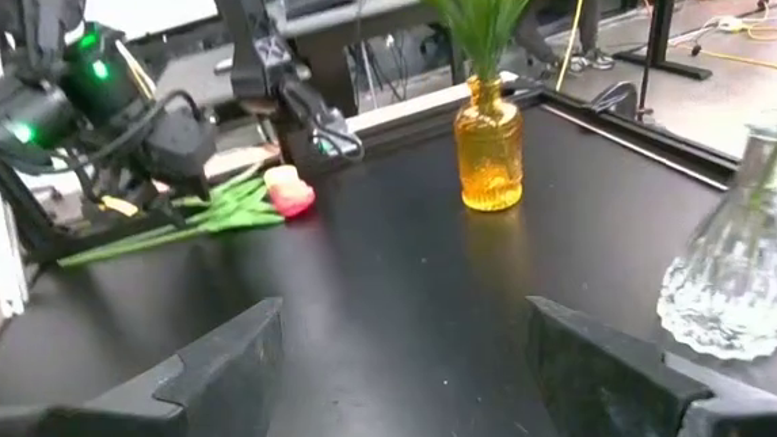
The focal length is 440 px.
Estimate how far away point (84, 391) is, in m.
0.375
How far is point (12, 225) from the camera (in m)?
0.541
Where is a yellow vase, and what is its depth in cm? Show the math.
Location: (490, 117)
Opposite edges: (488, 82), (488, 211)
Apparent size = 211 - 82 = 129 px
True size: about 12.8 cm
Distance = focal length * true size / apparent size = 440 * 12.8 / 129 = 43.7 cm
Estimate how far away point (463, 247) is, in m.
0.423
